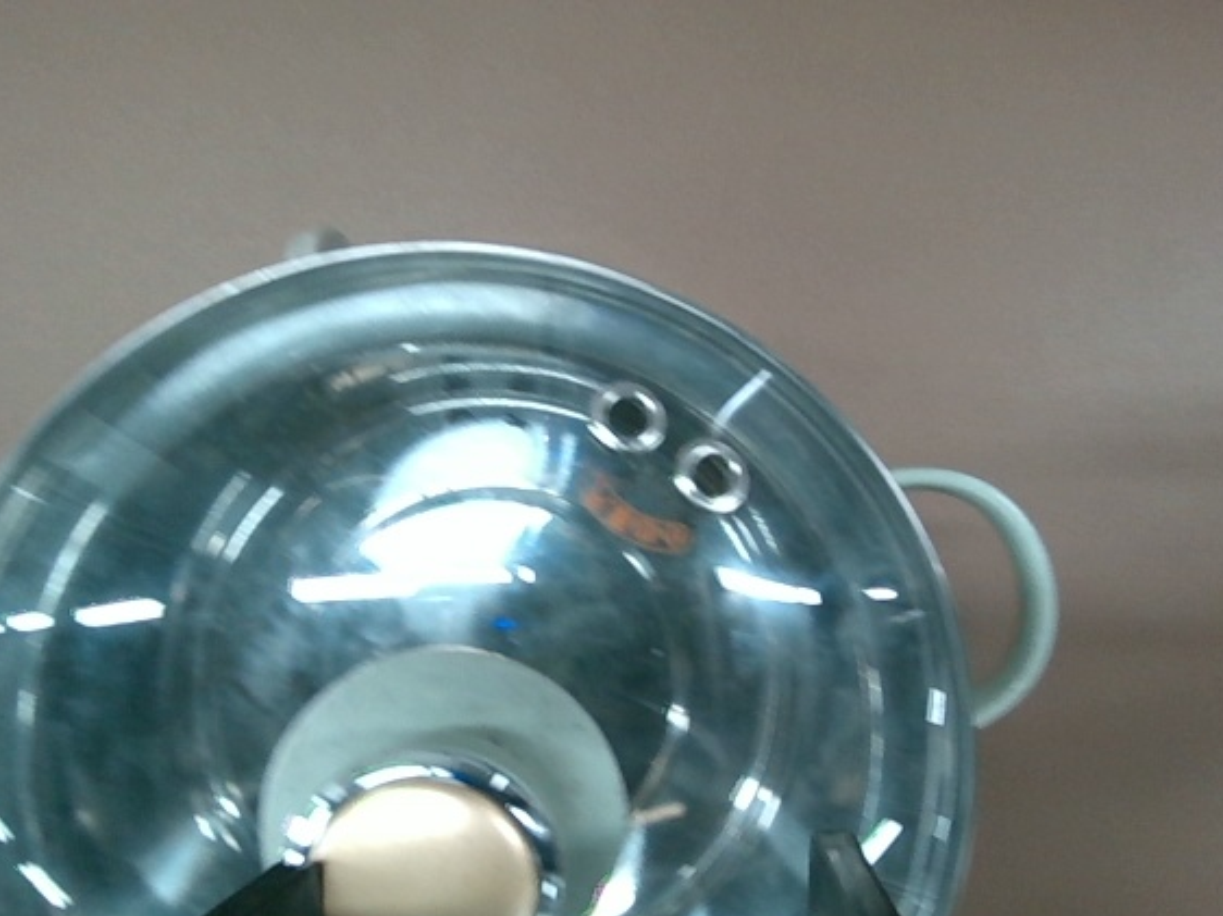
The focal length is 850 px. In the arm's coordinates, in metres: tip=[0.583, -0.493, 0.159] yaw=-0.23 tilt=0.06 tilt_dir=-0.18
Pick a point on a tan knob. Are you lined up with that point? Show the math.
Tan knob: at (429, 888)
Where the gripper would land: (563, 850)
Offset right in the picture ≈ -0.022 m
Offset up in the picture ≈ 0.005 m, after correcting for the viewing angle (in raw pixels, the point is below the landing spot)
Picture right, in the arm's axes = (cos(yaw), sin(yaw)) = (cos(-0.23), sin(-0.23)) = (0.974, -0.228)
Picture up, in the arm's axes = (-sin(yaw), cos(yaw)) = (0.228, 0.974)
Move = offset right × picture right + offset up × picture up = -0.022 × (0.974, -0.228) + 0.005 × (0.228, 0.974) = (-0.020, 0.010) m
Target = tip + move = (0.583, -0.493) + (-0.020, 0.010) = (0.563, -0.483) m
Distance to move = √((-0.020)² + 0.010²) = 0.022 m
Lined up (within 0.02 m)? 0.022 ≥ 0.02, so no
